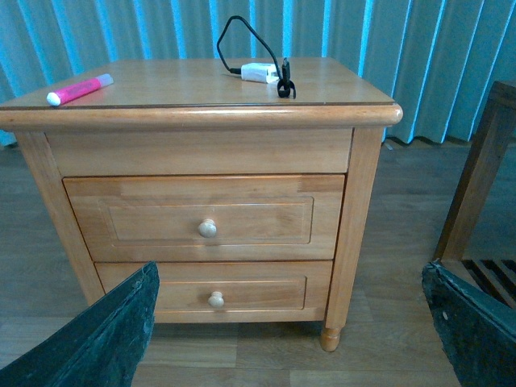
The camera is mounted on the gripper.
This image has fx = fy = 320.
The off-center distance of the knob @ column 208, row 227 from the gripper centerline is 7.8cm left.
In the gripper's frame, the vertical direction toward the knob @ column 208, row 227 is down.
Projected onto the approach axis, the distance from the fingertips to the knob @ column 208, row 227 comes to 28.5cm.
